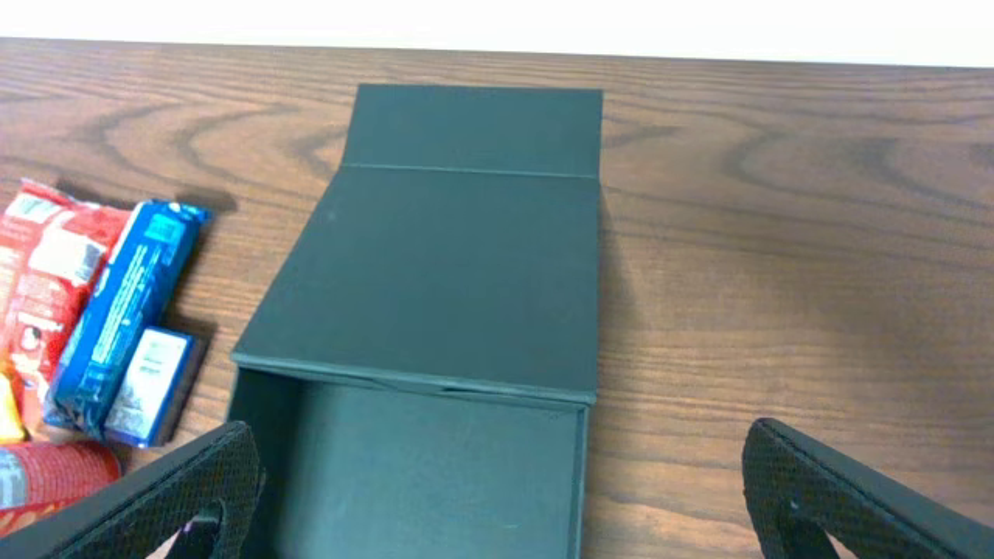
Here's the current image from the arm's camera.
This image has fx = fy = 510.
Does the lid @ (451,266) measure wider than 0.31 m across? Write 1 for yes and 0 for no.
0
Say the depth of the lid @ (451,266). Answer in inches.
13.1 in
